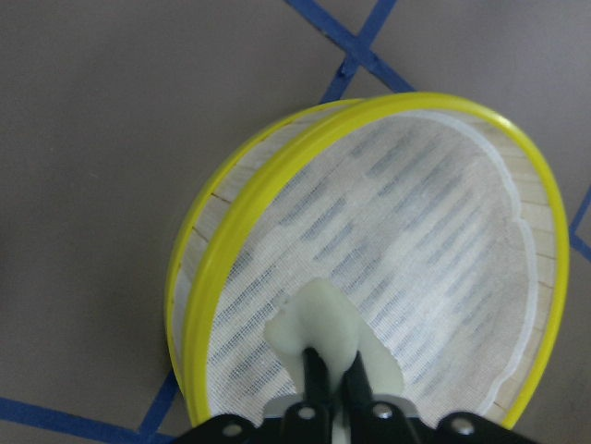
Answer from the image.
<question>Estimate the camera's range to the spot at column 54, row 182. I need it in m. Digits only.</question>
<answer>0.183</answer>
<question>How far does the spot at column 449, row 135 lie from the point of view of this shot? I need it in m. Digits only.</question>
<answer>0.225</answer>
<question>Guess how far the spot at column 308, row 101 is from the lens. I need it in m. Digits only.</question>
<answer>0.225</answer>
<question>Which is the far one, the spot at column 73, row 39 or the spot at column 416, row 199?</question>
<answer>spot at column 416, row 199</answer>
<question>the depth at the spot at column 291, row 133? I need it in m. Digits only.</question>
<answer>0.182</answer>
